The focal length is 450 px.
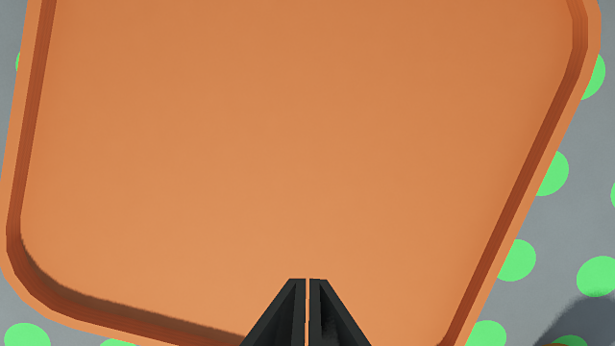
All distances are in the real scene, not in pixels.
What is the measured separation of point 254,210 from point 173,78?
6.8 centimetres

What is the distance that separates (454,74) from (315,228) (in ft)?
0.303

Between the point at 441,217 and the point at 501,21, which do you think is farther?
the point at 441,217

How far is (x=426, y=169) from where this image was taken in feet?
0.671

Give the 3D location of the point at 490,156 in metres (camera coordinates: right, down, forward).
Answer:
(0.083, -0.008, 0.203)

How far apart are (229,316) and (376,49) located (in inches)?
5.70

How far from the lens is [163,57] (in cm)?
18.8

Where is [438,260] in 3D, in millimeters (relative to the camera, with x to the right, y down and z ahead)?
(64, 43, 217)

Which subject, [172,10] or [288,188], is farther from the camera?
[288,188]

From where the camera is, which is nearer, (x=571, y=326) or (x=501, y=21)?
(x=501, y=21)

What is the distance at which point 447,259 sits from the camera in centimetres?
21.6

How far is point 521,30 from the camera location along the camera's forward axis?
18.9cm

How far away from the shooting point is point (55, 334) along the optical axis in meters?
0.225

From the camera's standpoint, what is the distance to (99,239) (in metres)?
0.209

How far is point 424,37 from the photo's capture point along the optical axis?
0.621 ft

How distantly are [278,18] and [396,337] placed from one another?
0.164 metres

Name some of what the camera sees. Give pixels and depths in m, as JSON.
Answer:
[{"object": "tray", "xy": [281, 159], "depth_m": 0.201}]

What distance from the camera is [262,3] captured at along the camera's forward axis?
7.24 inches
